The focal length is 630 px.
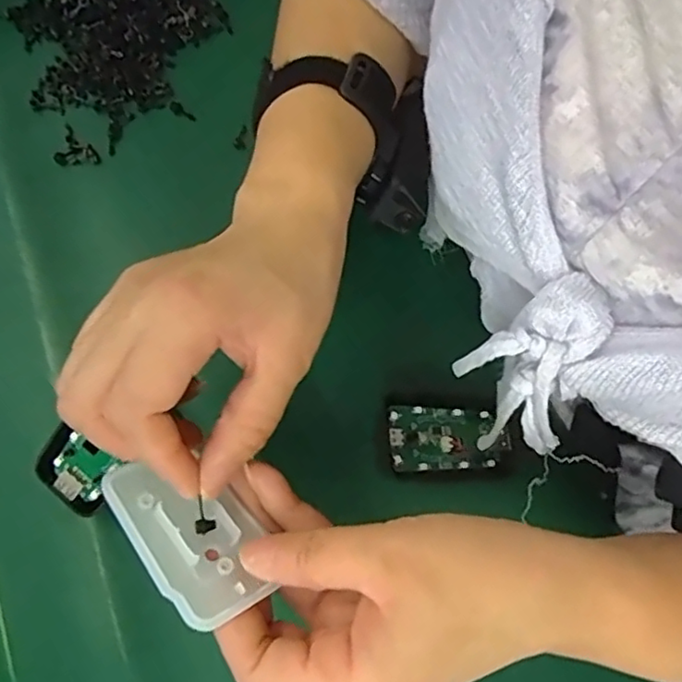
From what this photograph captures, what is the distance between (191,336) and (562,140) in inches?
5.40

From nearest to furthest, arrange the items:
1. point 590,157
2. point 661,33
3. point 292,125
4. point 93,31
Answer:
1. point 661,33
2. point 590,157
3. point 292,125
4. point 93,31

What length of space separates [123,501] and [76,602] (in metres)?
0.112

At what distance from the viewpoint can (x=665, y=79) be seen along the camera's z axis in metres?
0.172

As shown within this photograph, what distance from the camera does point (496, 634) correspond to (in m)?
0.188

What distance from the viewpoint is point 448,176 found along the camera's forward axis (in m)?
0.257

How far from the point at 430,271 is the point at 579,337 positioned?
0.551 feet

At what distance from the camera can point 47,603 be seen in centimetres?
30.0

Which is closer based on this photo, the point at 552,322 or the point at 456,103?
the point at 552,322

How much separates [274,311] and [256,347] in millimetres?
14

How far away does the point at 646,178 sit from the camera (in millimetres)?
189

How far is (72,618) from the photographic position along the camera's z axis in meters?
0.297

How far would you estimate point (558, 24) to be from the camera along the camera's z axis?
19.5 cm

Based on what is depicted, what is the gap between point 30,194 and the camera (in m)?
0.379

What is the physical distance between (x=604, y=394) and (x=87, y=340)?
181 millimetres

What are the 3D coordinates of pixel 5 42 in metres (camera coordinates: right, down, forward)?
(-0.219, -0.195, 0.409)

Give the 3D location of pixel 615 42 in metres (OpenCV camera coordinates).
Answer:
(0.079, -0.086, 0.181)

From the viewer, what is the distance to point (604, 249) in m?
0.208

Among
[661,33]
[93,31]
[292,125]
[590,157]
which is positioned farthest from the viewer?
[93,31]

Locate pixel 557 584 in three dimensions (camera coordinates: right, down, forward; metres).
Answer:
(0.066, 0.074, 0.191)

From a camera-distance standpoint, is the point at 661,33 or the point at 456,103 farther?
the point at 456,103

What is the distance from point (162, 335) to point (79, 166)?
0.237m

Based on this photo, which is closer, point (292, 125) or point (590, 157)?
point (590, 157)
